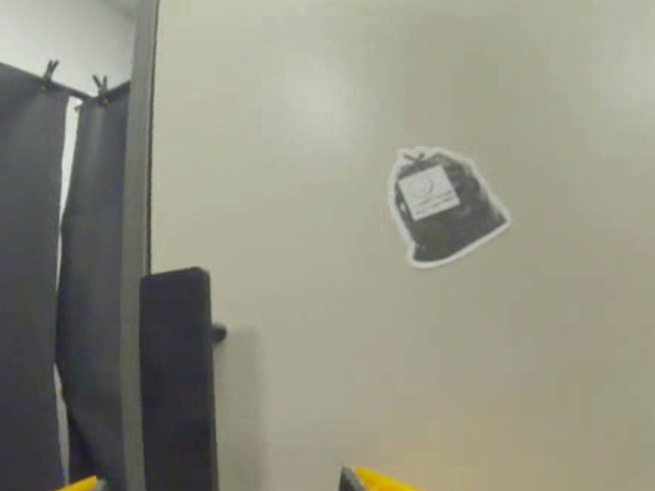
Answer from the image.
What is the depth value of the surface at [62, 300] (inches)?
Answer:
39.2 inches
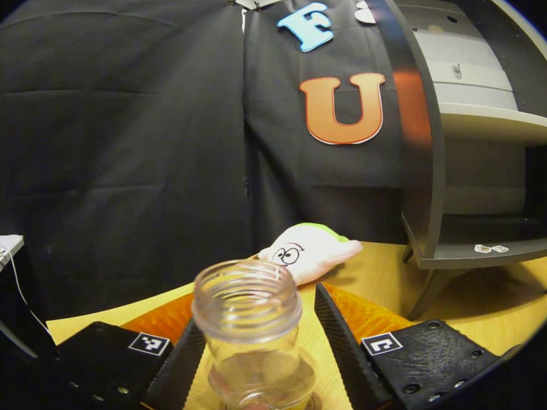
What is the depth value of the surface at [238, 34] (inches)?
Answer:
28.4 inches
